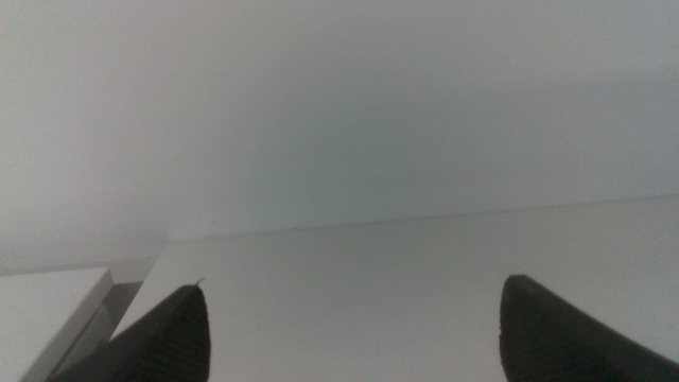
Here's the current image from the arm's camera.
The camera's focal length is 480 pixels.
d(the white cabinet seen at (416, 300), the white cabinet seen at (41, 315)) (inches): 15.6
